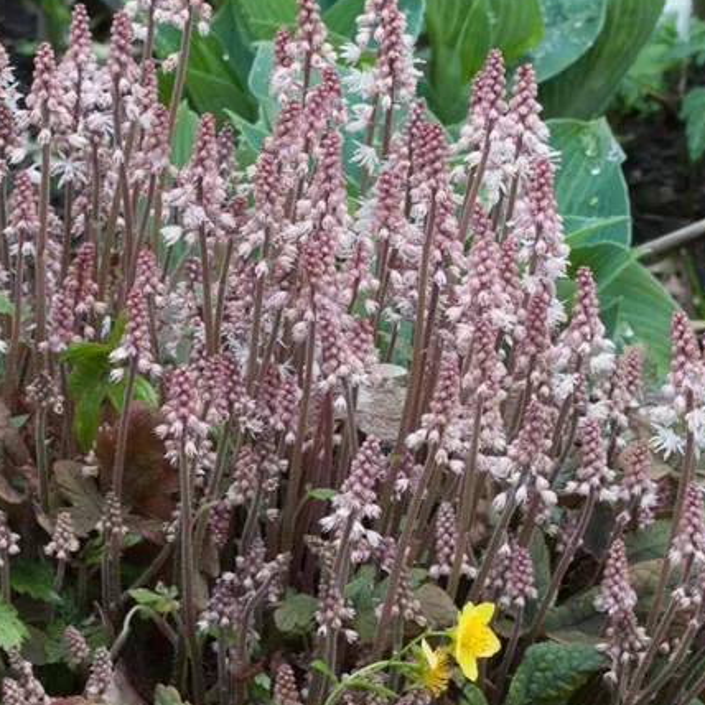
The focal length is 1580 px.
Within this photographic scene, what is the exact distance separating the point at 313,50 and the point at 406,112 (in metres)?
0.33

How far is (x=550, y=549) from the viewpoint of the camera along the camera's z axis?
8.46 ft

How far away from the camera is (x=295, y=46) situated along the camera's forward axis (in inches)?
88.1

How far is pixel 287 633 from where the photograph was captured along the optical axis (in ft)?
7.30

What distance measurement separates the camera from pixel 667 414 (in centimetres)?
206

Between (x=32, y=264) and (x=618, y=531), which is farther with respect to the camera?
(x=32, y=264)

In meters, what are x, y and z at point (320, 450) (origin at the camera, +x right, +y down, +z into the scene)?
(-0.05, 0.14, 2.26)

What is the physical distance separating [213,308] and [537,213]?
24.2 inches

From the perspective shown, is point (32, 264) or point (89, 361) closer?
point (89, 361)

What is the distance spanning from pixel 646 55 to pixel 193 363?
310 cm

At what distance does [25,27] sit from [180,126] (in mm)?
2449

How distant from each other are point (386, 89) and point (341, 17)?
1712 millimetres

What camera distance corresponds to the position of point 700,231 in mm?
4490

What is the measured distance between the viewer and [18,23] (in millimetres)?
5726

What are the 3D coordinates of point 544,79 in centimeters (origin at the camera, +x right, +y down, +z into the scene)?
(51, -73, 424)

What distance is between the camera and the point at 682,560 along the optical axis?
80.9 inches

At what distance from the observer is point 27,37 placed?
5646 millimetres

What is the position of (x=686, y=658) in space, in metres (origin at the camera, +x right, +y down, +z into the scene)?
(0.50, 0.46, 2.35)

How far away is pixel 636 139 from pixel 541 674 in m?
3.31

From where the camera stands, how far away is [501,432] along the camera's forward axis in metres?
2.02
